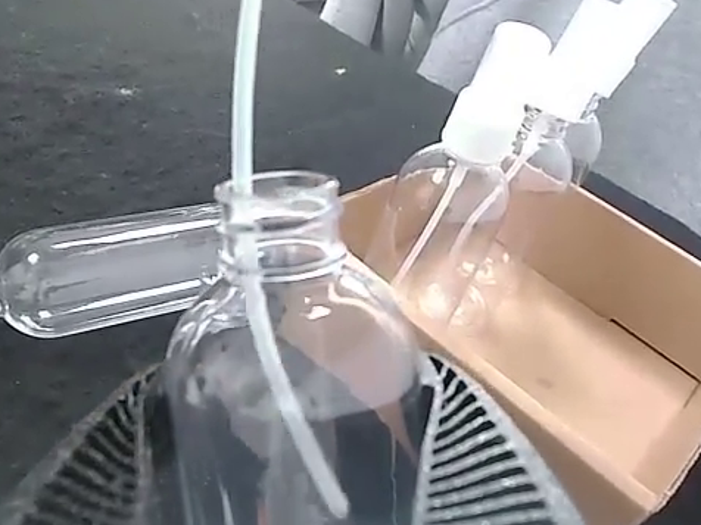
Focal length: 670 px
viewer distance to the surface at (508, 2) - 63 centimeters
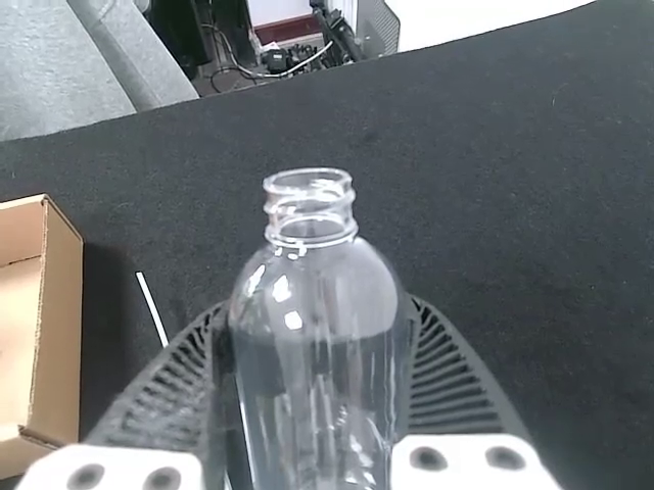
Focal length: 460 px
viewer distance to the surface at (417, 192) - 32 centimeters
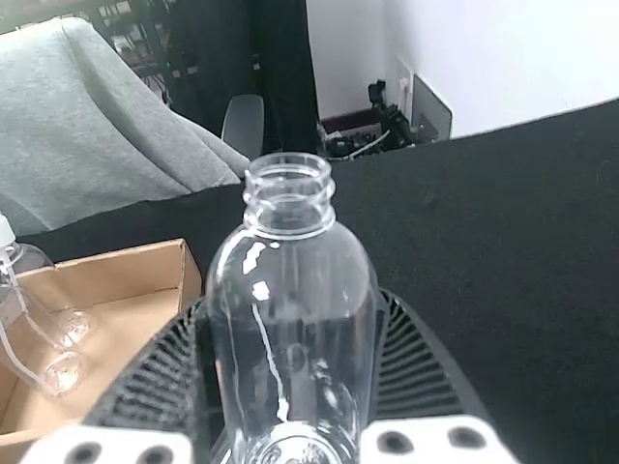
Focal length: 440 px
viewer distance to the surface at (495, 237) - 36 centimeters
